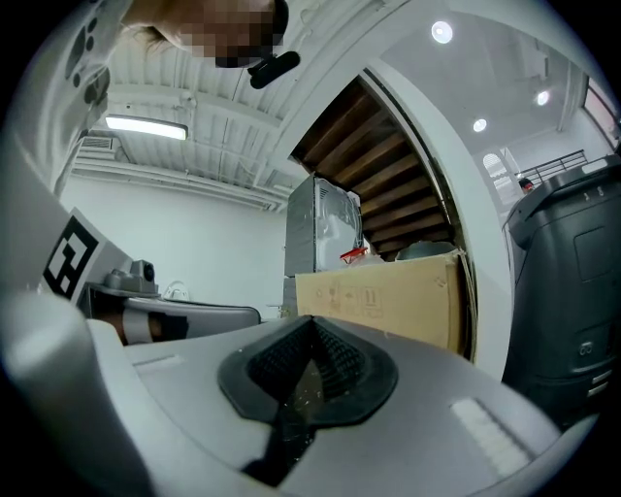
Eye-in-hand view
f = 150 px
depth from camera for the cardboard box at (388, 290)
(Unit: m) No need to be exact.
approximately 0.26 m
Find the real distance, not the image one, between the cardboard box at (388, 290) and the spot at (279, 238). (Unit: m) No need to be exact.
approximately 2.74 m
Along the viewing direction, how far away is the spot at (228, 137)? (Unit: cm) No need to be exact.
approximately 153 cm
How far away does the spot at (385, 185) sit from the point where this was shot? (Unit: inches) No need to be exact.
approximately 63 in
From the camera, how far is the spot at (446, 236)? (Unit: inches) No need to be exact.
approximately 61 in
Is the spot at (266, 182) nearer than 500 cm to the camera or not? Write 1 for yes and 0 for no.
1
